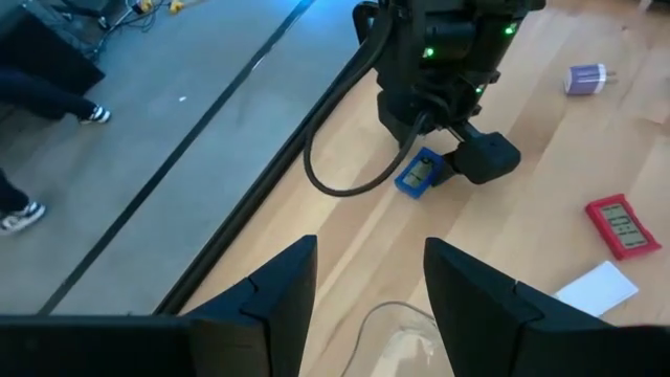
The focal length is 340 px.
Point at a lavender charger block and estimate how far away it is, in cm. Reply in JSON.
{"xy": [587, 78], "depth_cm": 40.8}
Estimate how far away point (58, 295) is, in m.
1.611
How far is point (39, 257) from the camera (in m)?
1.757
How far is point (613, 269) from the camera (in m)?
0.326
